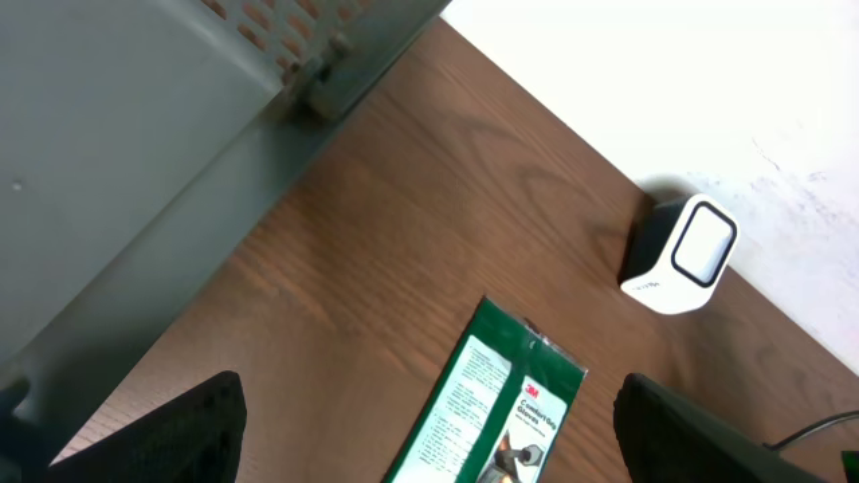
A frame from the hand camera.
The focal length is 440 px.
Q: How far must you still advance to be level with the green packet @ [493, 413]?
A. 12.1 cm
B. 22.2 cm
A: B
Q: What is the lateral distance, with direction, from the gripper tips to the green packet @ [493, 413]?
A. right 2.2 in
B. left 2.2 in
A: A
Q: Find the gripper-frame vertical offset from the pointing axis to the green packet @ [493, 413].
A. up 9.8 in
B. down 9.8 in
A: B
